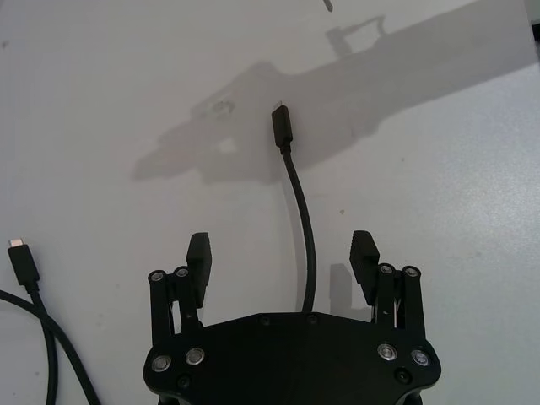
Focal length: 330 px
Operator: Give me the range from the camera to point <126, 389>. Answer in a sentence.
Robot: Its depth is about 0.169m.
Operator: Find the distance between point <170, 375> and the camera. Answer in a sentence.
Robot: That's 0.088m.
Operator: Tell which is farther away: point <108, 358> or point <500, 148>. Answer in a sentence.
Robot: Point <500, 148> is the farther one.
Operator: Looking at this photo, what's the depth of point <356, 355>? Tell me briefly.
Robot: Roughly 0.093m from the viewpoint.
